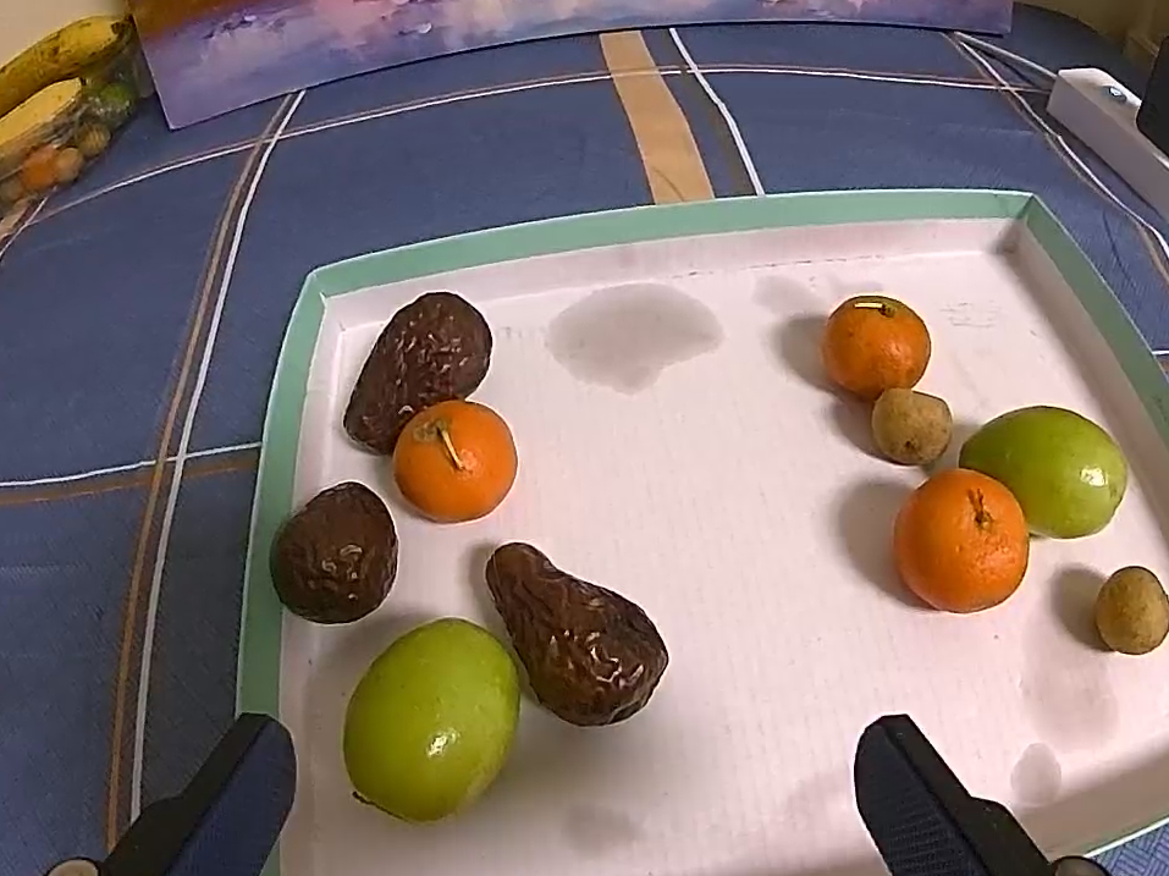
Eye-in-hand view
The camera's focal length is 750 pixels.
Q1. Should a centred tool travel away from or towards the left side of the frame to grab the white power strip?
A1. Away from.

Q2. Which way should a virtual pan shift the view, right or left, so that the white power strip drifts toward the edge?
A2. Left.

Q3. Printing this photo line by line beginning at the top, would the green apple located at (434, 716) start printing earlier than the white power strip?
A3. No.

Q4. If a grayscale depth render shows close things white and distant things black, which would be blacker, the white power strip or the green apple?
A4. The white power strip.

